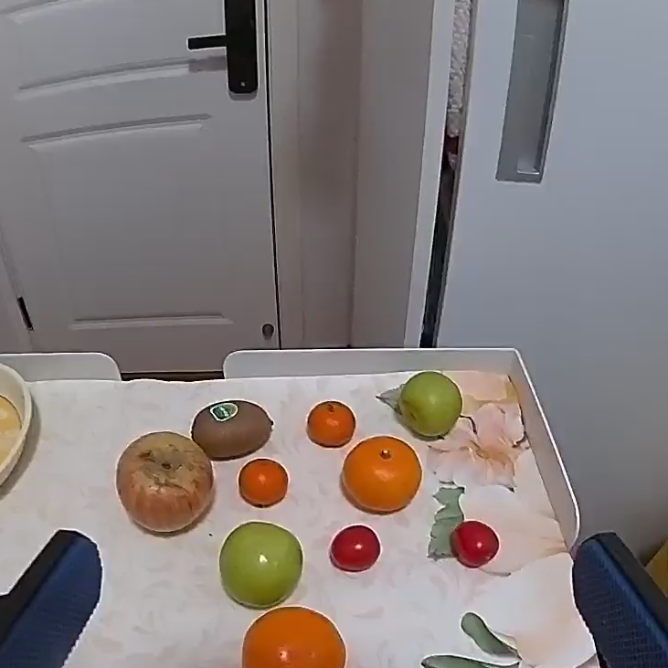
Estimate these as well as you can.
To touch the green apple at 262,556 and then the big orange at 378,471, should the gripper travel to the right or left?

right

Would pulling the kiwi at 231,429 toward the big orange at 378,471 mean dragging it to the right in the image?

yes

